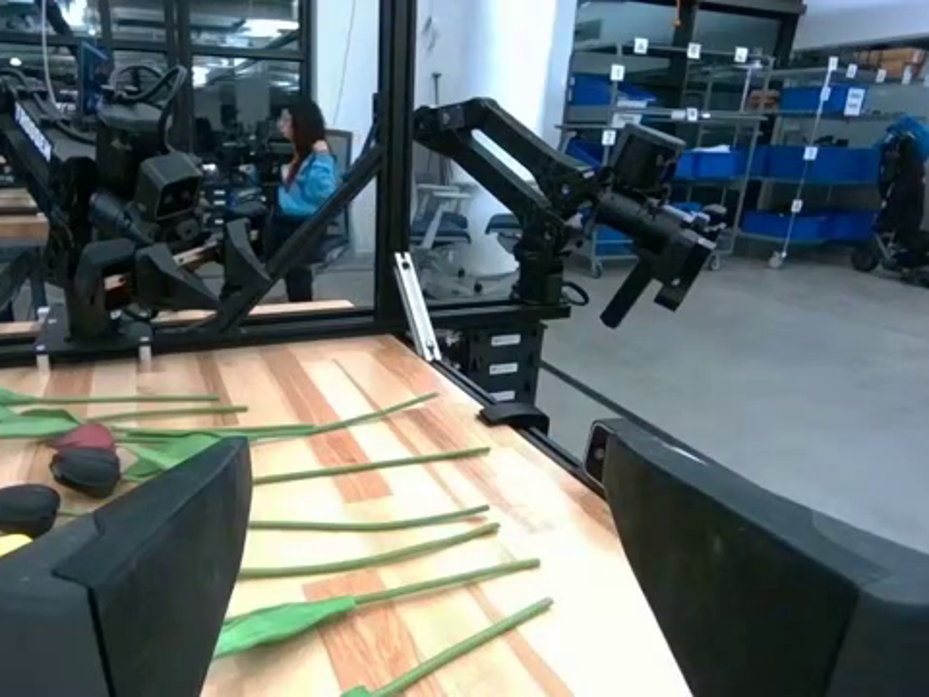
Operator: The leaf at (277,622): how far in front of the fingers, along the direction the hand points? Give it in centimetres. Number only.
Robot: 17.8
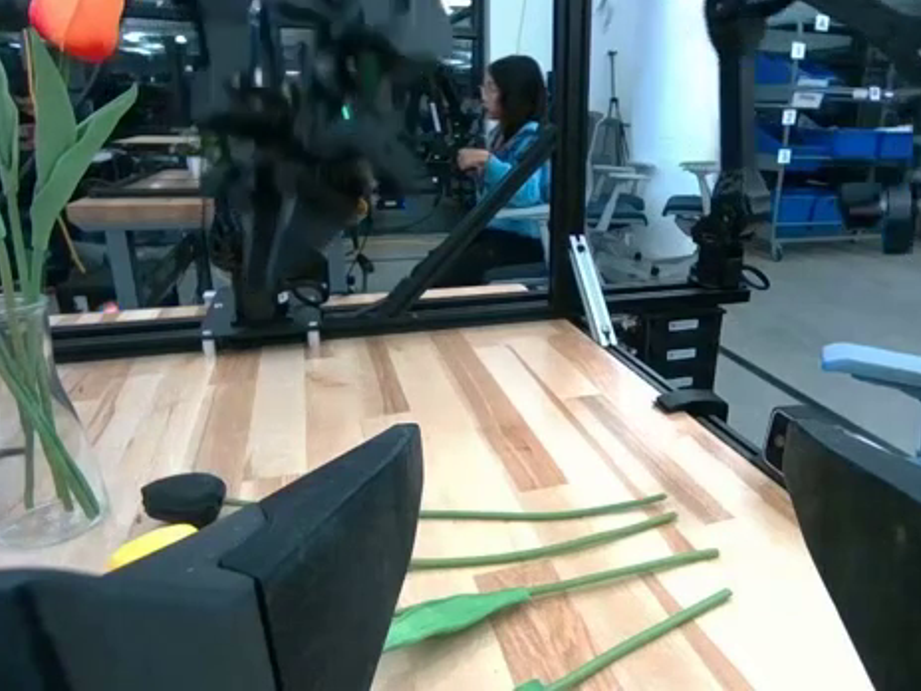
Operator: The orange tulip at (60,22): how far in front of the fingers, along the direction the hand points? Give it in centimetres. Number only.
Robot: 24.3
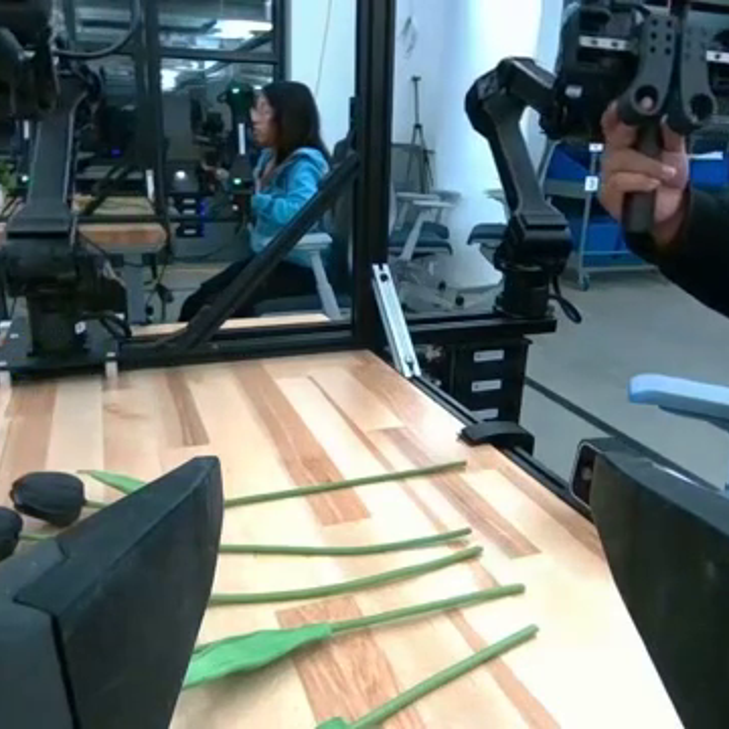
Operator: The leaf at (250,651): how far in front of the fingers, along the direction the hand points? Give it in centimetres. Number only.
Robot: 17.8
